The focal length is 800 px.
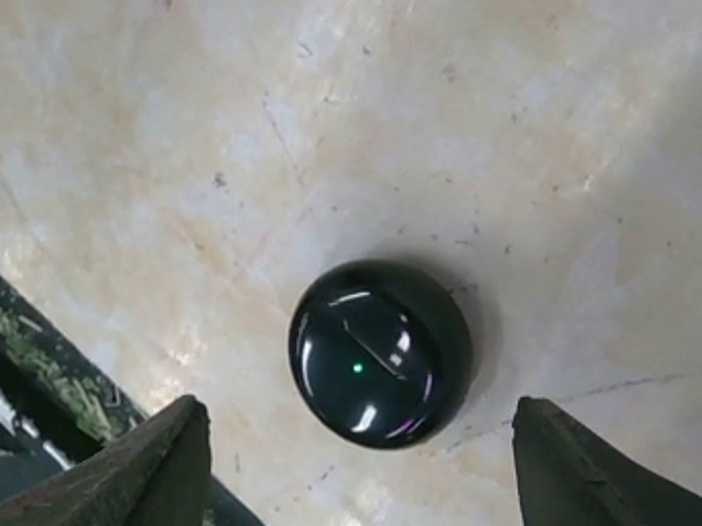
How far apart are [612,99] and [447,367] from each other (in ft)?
0.232

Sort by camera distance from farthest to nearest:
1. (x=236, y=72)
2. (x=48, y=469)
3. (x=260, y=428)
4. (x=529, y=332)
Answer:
(x=48, y=469) > (x=260, y=428) > (x=236, y=72) > (x=529, y=332)

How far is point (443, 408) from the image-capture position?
0.190 m

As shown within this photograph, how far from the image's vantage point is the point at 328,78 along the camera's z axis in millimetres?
208

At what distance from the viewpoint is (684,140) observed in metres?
0.168

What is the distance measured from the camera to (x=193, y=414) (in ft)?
0.459

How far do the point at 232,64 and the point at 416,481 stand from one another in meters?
0.124

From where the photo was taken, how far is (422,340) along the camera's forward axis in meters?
0.187

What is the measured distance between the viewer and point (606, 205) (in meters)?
0.179

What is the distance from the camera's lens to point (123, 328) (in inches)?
10.32

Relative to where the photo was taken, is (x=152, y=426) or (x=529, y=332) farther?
(x=529, y=332)

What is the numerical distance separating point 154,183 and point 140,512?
0.502 ft

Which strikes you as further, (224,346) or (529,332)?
(224,346)

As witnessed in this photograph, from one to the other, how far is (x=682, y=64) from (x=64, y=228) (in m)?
0.193

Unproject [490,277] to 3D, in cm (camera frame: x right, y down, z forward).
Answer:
(3.4, 0.4, 19.6)

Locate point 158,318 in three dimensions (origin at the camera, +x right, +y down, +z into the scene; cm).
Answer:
(-6.0, 1.8, 25.4)

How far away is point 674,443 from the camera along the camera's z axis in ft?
0.595

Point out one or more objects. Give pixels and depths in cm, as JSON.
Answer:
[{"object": "round black disc", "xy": [381, 351], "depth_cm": 19.1}]
